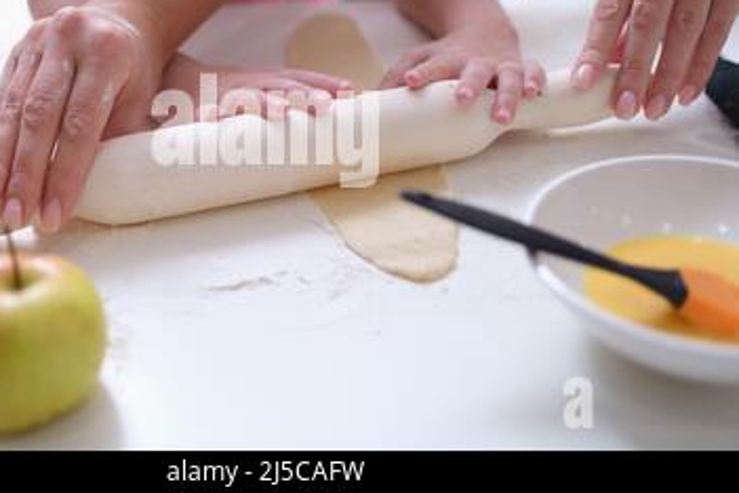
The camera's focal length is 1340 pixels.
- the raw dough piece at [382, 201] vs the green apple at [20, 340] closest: green apple
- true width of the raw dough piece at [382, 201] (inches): 3
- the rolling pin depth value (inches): 28
